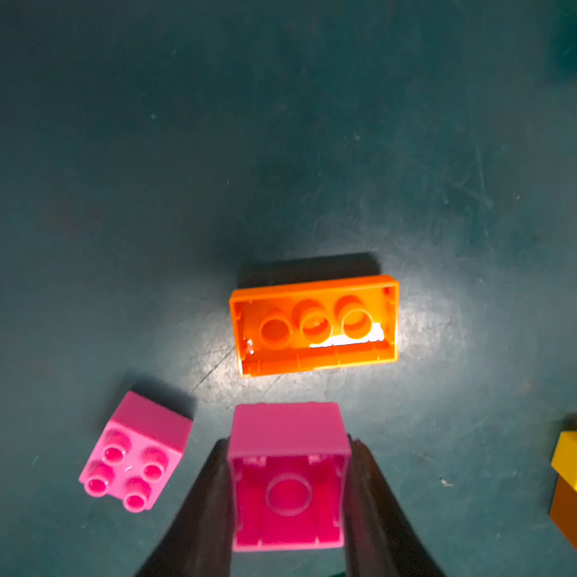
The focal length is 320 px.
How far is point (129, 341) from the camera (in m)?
0.133
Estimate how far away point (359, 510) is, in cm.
7.1
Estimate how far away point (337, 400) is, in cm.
14.5
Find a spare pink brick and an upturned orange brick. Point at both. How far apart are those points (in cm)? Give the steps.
Spare pink brick: at (135, 449), depth ≈ 12.8 cm
Upturned orange brick: at (315, 325), depth ≈ 12.7 cm
Gap across the image ≈ 8.5 cm
Depth gap = 12.8 - 12.7 = 0.1 cm
Distance = √(gap across the image² + depth gap²) = √(8.5² + 0.1²) = 8.5 cm
